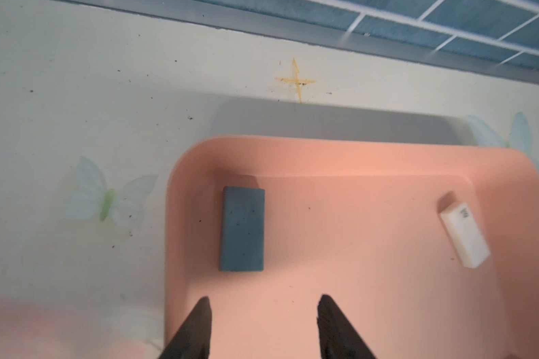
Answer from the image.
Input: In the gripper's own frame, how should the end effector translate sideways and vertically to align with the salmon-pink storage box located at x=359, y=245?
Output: Move the gripper 6.6 cm right and 2.8 cm down.
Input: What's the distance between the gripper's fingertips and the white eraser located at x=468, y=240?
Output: About 18.7 cm.
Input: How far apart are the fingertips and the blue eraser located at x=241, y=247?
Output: Estimated at 4.0 cm.
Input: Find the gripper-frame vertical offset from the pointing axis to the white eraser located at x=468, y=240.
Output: For the arm to point straight at the white eraser located at x=468, y=240, its up/down shift in the end effector's frame is 4.3 cm down.
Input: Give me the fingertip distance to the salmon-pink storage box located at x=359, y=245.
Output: My estimate: 9.3 cm.
